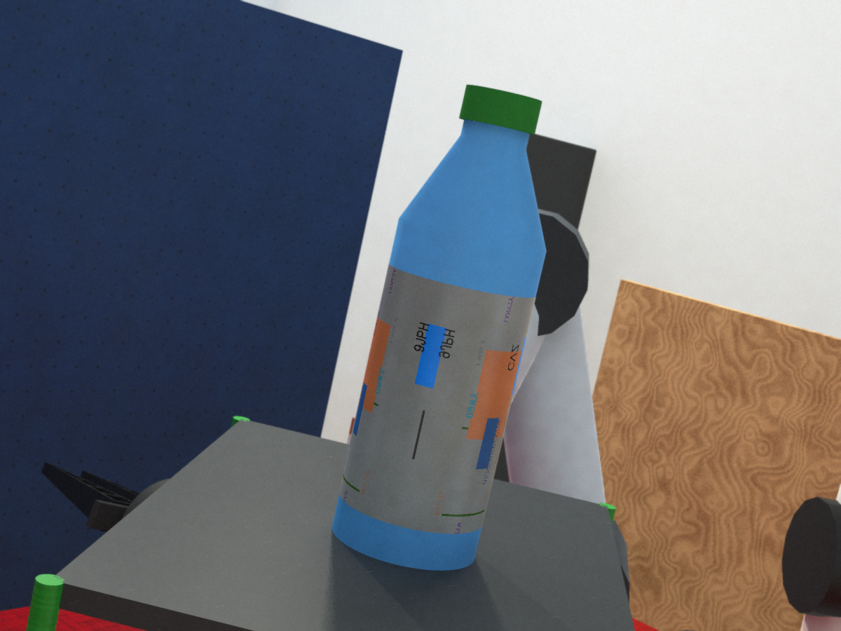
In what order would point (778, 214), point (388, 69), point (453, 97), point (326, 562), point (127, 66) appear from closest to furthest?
1. point (326, 562)
2. point (127, 66)
3. point (388, 69)
4. point (778, 214)
5. point (453, 97)

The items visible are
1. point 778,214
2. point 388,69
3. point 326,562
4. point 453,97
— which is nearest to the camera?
point 326,562

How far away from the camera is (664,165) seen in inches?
152.23

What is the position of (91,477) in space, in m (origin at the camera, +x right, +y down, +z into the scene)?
(-0.252, 0.124, 0.937)

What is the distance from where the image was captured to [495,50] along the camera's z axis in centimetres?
416.1

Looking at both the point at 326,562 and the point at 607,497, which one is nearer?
the point at 326,562

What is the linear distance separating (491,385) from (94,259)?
0.964 meters

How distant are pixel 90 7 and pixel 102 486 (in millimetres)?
570

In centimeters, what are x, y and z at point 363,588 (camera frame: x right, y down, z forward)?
(-2.0, 9.7, 43.5)

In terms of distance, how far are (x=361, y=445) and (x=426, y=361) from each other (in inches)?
1.78

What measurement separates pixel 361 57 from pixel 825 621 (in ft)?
2.970

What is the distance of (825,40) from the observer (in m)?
3.618

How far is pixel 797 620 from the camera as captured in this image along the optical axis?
1.445m

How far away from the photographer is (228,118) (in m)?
1.431

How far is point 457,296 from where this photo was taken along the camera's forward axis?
1.486 feet

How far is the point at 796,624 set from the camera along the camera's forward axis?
1446 millimetres

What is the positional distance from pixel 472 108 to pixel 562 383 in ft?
1.337

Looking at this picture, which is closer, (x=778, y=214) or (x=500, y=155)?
(x=500, y=155)

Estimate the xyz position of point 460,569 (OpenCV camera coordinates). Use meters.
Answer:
(0.016, 0.099, 0.478)

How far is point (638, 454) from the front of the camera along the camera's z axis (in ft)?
5.228

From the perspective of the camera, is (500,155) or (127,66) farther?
(127,66)

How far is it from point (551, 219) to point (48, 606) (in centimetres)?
50.4

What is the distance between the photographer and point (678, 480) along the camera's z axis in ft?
5.099
